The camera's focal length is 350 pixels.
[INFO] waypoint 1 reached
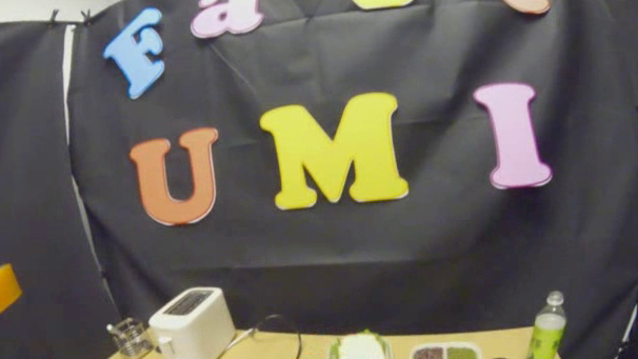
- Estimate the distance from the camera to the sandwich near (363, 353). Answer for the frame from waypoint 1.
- roughly 63.0 cm
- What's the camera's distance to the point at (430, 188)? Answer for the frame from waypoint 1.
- roughly 83.0 cm
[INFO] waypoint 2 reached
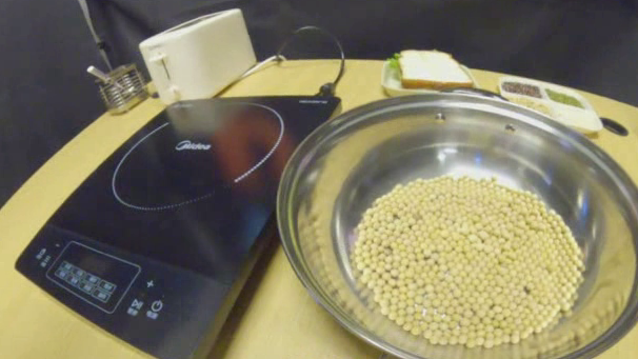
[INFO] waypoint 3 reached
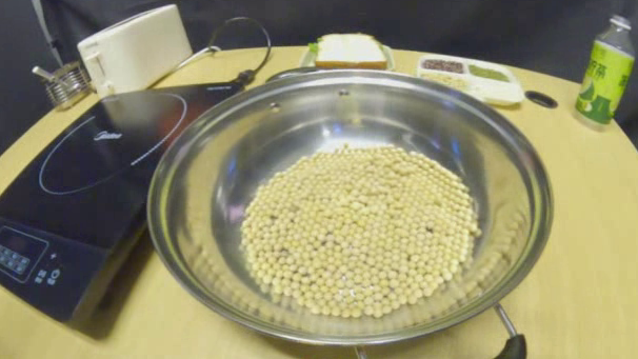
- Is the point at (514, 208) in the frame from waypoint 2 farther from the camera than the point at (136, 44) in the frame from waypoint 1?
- no
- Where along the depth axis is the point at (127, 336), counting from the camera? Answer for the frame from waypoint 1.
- roughly 69.0 cm
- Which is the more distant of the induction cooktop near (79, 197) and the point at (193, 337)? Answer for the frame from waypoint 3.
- the induction cooktop near (79, 197)
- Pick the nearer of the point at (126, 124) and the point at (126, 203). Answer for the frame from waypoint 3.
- the point at (126, 203)
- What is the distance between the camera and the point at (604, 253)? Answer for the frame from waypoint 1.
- roughly 69.7 cm
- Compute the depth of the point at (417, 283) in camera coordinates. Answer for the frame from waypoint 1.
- roughly 84.9 cm
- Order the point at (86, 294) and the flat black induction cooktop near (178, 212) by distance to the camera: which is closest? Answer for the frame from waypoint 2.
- the point at (86, 294)
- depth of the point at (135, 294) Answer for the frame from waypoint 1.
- roughly 98.3 cm
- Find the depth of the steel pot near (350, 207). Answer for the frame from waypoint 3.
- roughly 27.4 cm
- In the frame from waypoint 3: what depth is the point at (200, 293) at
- roughly 15.7 cm
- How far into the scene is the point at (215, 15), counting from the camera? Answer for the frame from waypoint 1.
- roughly 92.2 cm
